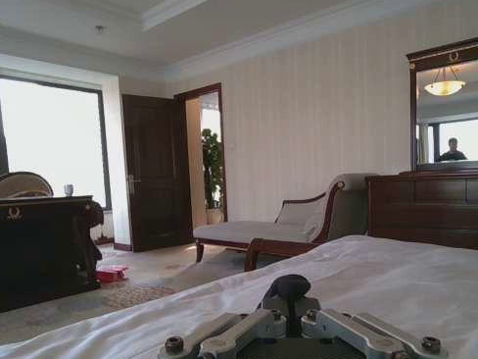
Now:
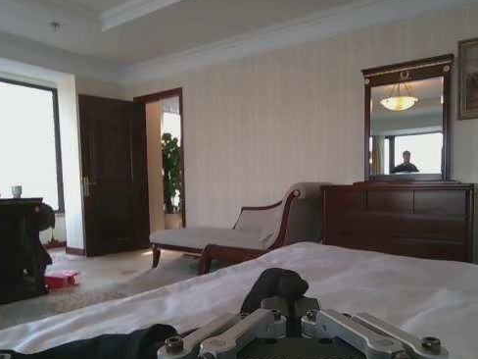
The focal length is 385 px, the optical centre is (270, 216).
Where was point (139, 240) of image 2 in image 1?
[183, 235]
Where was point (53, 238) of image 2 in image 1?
[102, 235]
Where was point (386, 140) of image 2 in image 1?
[430, 128]
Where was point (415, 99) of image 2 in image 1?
[462, 83]
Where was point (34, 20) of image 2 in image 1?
[80, 24]
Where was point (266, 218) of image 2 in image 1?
[309, 211]
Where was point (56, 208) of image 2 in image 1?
[104, 205]
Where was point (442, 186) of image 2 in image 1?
out of view
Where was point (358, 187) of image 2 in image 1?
[404, 177]
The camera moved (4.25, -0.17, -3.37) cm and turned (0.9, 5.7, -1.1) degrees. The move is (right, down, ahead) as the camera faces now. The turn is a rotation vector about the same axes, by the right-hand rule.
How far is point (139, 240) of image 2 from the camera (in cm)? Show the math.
Match in image 1: (183, 235)
Lens distortion: small
Without the rotation = (183, 235) rotated by (-0.9, -5.7, 1.1) degrees = (141, 240)
Shift in x = 141 − 139 = 2 px, too small to triangulate
Estimated depth ≈ 511.7 cm
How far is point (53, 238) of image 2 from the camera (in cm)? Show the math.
Match in image 1: (102, 235)
Lens distortion: small
Without the rotation = (102, 235) rotated by (-0.9, -5.7, 1.1) degrees = (54, 238)
Shift in x = 54 − 53 = 1 px, too small to triangulate
Estimated depth ≈ 505.2 cm
